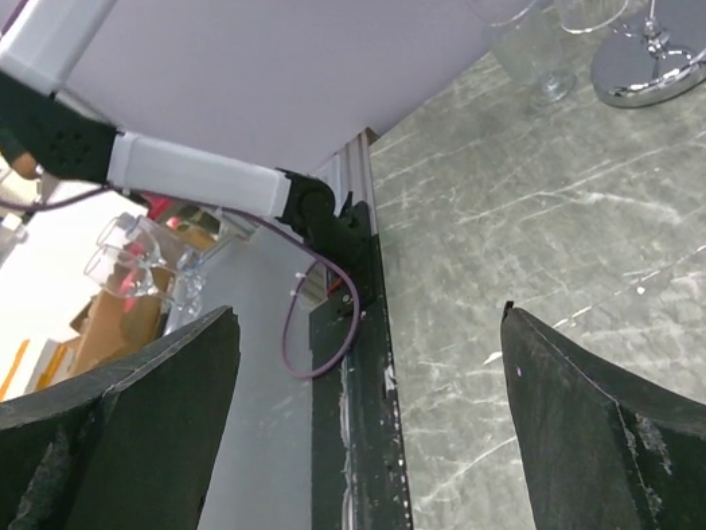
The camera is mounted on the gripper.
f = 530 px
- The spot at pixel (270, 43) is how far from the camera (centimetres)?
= 82.0
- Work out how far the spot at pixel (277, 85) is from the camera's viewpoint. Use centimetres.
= 86.7
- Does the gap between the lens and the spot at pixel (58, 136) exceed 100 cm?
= no
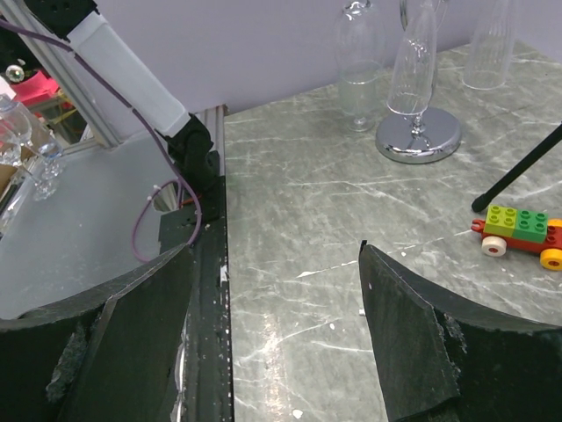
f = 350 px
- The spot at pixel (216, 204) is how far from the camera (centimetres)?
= 62.7
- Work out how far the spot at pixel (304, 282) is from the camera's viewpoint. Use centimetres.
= 48.5
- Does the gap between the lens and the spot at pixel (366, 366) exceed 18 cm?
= yes
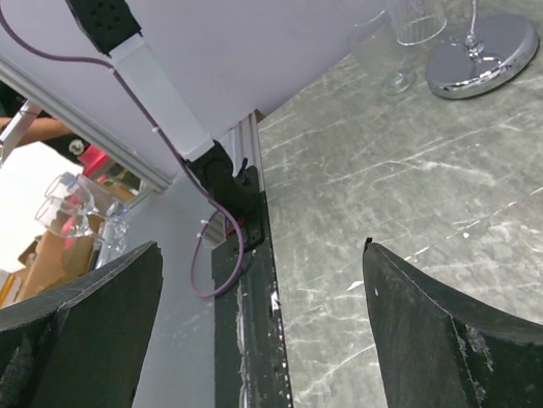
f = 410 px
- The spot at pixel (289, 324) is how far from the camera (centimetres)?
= 53.2
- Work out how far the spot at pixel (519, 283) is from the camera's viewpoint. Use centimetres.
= 38.0
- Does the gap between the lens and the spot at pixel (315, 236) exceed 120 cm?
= no
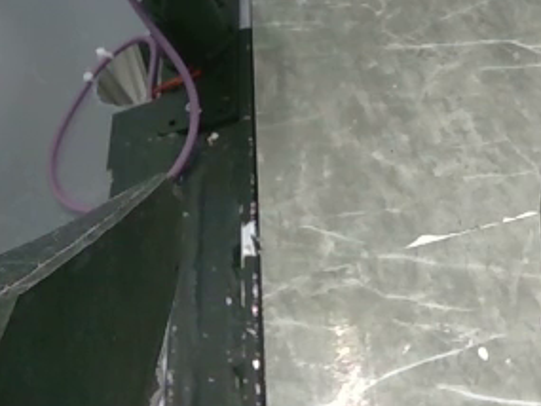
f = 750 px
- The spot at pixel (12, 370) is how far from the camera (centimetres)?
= 9.2
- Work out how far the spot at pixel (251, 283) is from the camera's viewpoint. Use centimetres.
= 52.2
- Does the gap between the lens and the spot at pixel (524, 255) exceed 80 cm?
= no
